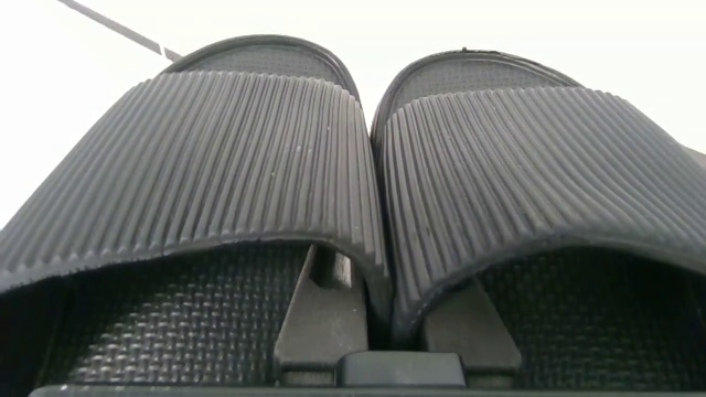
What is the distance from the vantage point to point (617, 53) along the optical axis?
0.883ft

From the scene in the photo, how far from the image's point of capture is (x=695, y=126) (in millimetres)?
234

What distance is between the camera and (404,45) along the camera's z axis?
28.4 centimetres

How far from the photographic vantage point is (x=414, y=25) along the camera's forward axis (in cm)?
29.0

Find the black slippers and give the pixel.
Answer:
(254, 154)

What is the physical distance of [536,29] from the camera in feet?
0.93

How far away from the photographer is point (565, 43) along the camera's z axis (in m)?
0.28
